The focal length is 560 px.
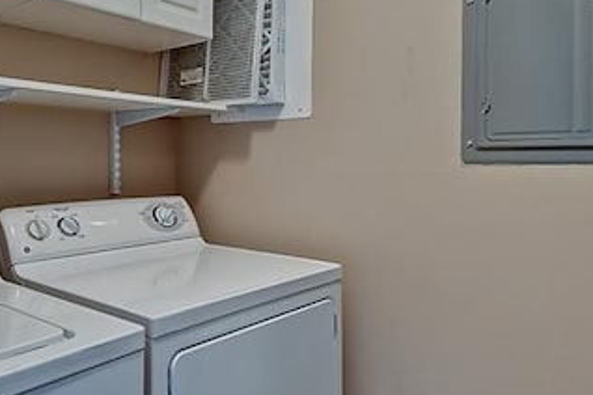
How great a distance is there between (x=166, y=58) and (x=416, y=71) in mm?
930

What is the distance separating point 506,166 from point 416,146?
23cm

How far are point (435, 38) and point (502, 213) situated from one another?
504 mm

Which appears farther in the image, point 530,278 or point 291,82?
point 291,82

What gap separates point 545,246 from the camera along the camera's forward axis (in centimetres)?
154

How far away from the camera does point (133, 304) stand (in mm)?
1119

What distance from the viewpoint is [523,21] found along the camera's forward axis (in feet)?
4.95

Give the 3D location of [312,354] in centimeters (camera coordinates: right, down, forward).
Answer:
(3, 40, 152)

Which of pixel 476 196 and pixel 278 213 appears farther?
pixel 278 213

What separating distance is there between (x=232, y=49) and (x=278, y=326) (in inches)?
38.6

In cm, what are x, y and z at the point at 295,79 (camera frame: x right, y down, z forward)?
(-1, -40, 187)

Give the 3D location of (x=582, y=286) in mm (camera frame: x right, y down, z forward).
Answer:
(654, 202, 1512)

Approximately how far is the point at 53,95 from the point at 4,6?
30cm

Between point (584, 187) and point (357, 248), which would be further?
point (357, 248)

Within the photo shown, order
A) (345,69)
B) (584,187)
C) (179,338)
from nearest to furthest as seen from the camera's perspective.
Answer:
(179,338) → (584,187) → (345,69)

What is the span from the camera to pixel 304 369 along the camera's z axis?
1485 millimetres

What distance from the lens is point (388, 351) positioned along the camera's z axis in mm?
1781

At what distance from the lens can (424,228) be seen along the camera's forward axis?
5.58ft

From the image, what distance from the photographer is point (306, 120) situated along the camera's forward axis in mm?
1866

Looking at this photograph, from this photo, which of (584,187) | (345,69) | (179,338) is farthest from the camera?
(345,69)

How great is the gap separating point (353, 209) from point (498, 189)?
412 millimetres

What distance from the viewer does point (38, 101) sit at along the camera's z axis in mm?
1530

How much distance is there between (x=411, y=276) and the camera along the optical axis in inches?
68.1
